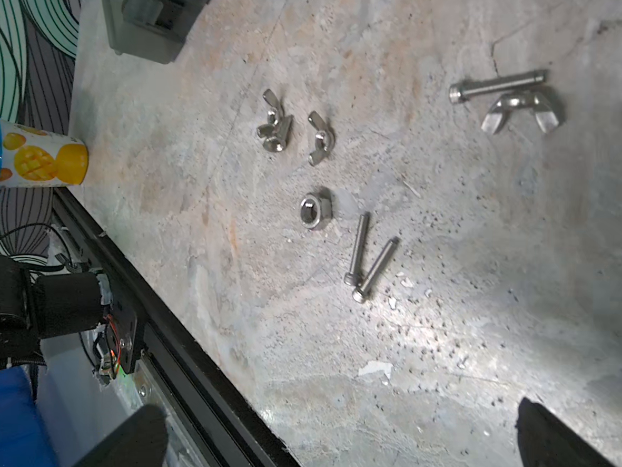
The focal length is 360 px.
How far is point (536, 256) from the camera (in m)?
0.139
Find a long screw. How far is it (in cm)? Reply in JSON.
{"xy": [363, 290], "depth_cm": 18.5}
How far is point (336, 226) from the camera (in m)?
0.205
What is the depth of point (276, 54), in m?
0.242
